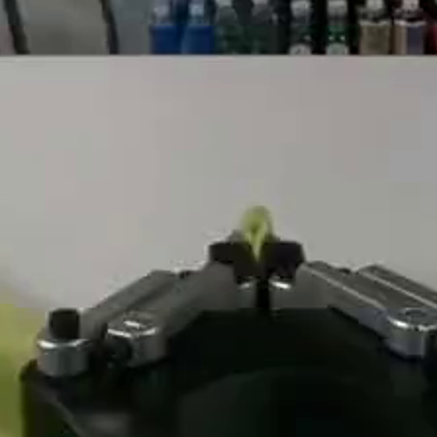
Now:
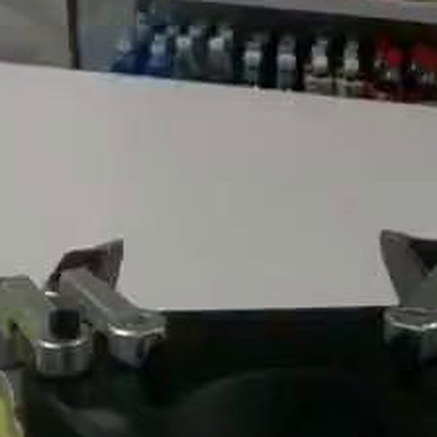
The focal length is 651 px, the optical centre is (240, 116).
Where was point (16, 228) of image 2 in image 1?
[53, 278]
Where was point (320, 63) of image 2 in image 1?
[375, 5]
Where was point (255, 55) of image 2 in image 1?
[303, 5]
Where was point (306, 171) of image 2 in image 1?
[402, 160]
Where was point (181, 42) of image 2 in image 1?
out of view
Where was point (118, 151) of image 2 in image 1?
[168, 156]
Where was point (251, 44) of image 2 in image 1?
out of view
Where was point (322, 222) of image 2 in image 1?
out of view
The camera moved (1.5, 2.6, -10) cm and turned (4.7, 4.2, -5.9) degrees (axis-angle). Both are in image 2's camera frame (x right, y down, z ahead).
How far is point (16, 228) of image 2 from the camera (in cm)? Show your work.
Same point in image 1: (53, 278)
Lens distortion: small
With the camera's turn undone = (53, 278) rotated by (-4.7, -4.2, 5.9) degrees = (-24, 317)
Shift in y = 317 - 228 = 89 px
Pixels from centre = 317 - 116 = 201 px
Depth = (focal length * move down - pixels from centre * move ahead) / shift = (651 * 2.6 - 201 * (-10)) / 89 = (1692.6 - (-2010)) / 89 = 3702.6 / 89 = 41.6 cm
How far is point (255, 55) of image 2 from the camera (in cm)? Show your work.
Same point in image 1: (303, 5)
Lens distortion: small
With the camera's turn undone = (303, 5) rotated by (-4.7, -4.2, 5.9) degrees = (263, 64)
Shift in y = 64 - 55 = 9 px, too small to triangulate
Depth ~ 140.5 cm
